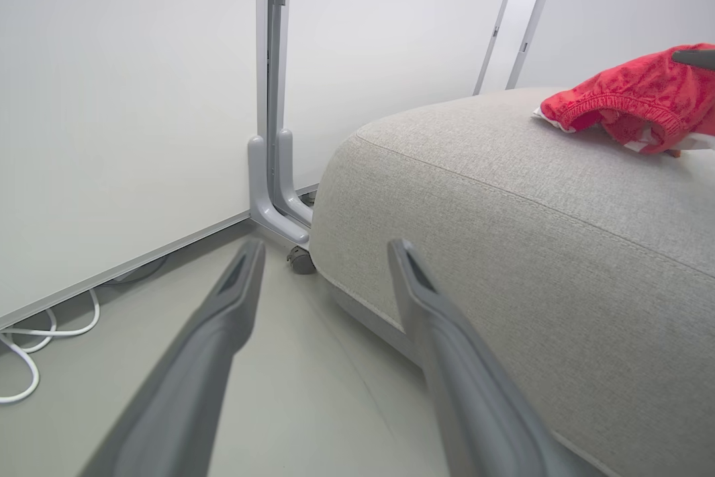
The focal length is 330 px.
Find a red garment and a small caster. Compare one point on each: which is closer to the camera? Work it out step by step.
Red garment: pixel (656, 99), depth ≈ 32.5 cm
Small caster: pixel (299, 257), depth ≈ 66.3 cm
Compare the depths: 32.5 < 66.3
Closer to the camera: red garment
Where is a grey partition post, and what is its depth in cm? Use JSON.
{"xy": [266, 215], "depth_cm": 72.2}
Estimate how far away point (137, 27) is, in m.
0.42
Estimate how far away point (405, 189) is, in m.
0.37
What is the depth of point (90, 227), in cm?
47.9
